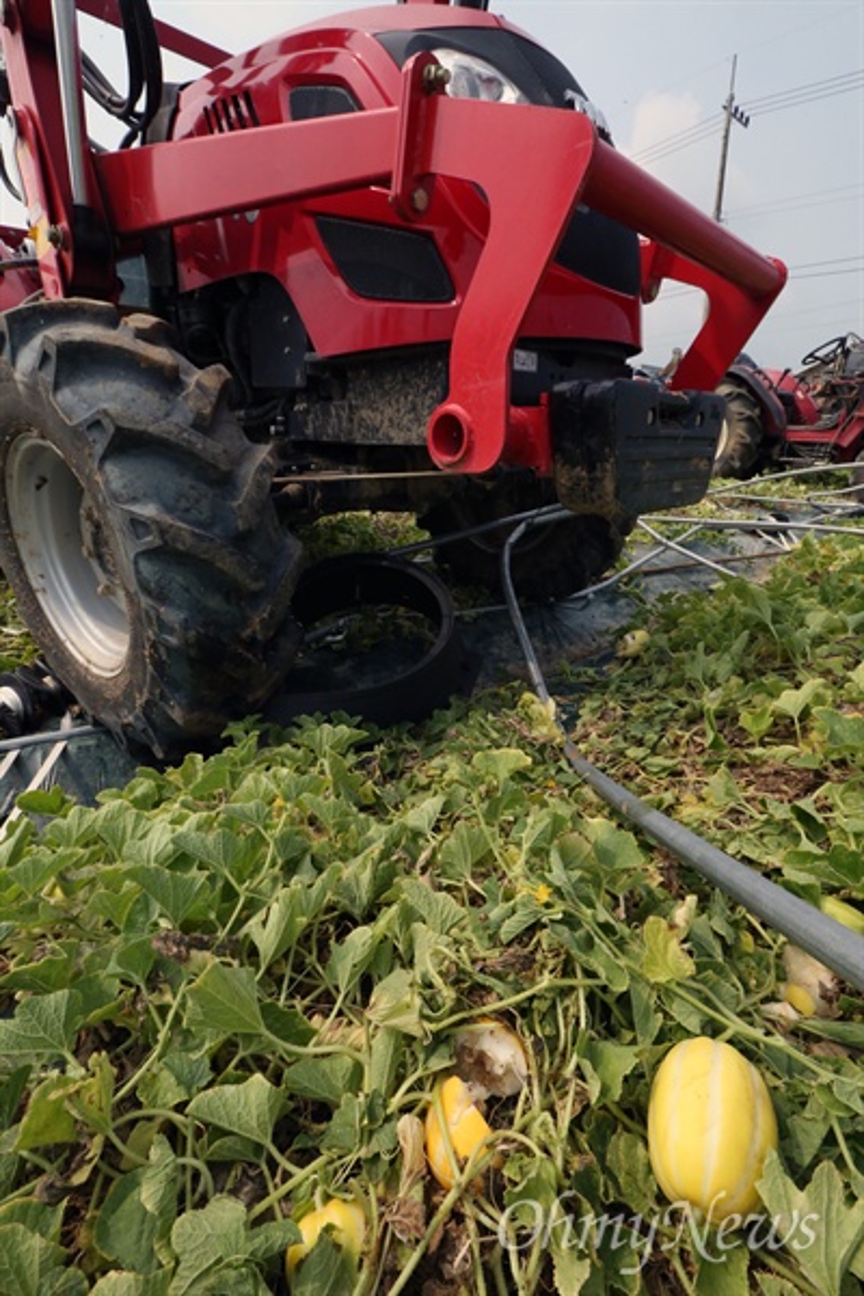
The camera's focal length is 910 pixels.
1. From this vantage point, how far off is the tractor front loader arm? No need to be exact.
5 ft.
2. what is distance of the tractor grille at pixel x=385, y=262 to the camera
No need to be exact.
6 ft.
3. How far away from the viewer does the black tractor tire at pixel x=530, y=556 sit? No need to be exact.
10 ft.
